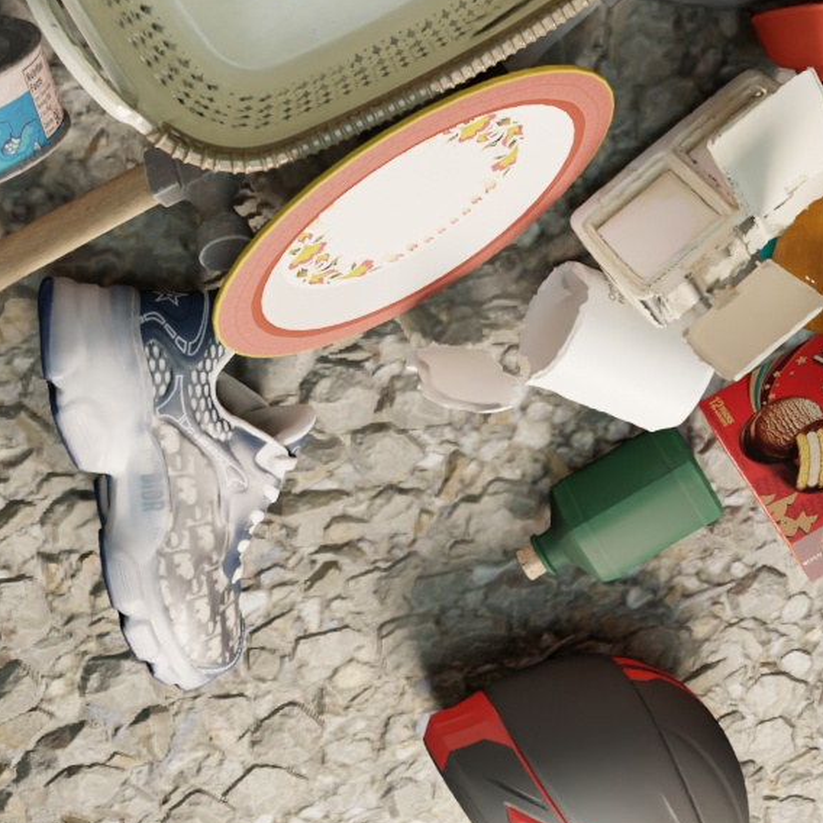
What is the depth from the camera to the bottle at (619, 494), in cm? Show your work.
Opposite edges: (522, 569), (699, 464)
True size across the line of sight ≈ 13.3 cm
Size in pixels = √((699 − 522)² + (569 − 464)²) = 206 px
Focal length ≈ 1330 px
Distance = focal length × true size ÷ size in pixels = 1330 × 13.3 ÷ 206 = 85.9 cm
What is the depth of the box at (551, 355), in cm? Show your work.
Opposite edges: (419, 350), (712, 381)
True size across the line of sight ≈ 17.3 cm
Size in pixels = √((712 − 419)² + (381 − 350)²) = 295 px
Distance = focal length × true size ÷ size in pixels = 1330 × 17.3 ÷ 295 = 78.0 cm
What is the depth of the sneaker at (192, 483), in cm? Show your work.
Opposite edges: (65, 277), (190, 689)
True size across the line of sight ≈ 24.3 cm
Size in pixels = √((190 − 65)² + (689 − 277)²) = 431 px
Distance = focal length × true size ÷ size in pixels = 1330 × 24.3 ÷ 431 = 75.0 cm
